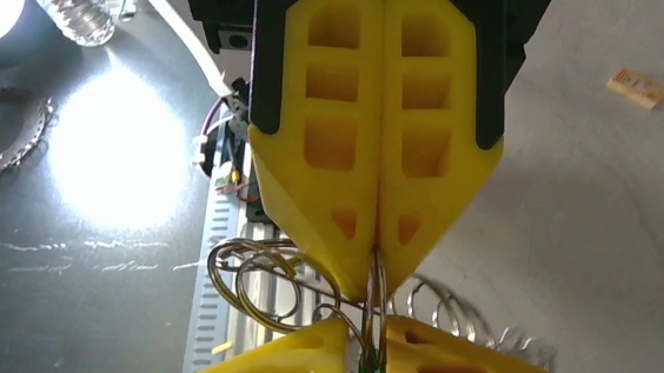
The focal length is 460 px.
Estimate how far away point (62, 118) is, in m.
0.613
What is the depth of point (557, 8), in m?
0.661
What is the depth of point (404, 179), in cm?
8.8
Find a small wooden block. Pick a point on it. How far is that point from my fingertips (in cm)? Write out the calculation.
Where the fingertips would meet: pixel (364, 343), depth ≈ 9.3 cm
Small wooden block: pixel (641, 90), depth ≈ 57.0 cm
Ahead = object depth − fingertip depth = 57.0 − 9.3 = 47.7 cm
Right of the fingertips ≈ 35.1 cm
Down from the fingertips ≈ -13.3 cm
Total distance = √(ahead² + right² + down²) = √(47.7² + 35.1² + (-13.3)²) = 60.7 cm
